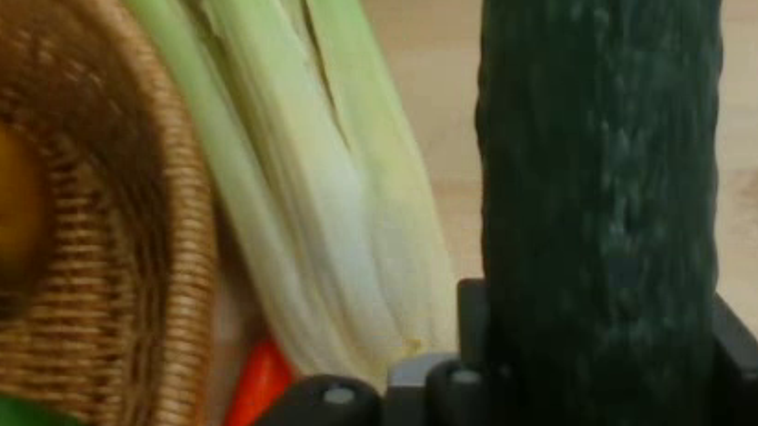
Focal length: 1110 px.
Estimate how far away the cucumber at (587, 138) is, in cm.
13.6
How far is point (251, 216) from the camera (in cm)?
33.4
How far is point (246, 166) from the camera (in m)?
0.34
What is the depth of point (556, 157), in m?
0.14
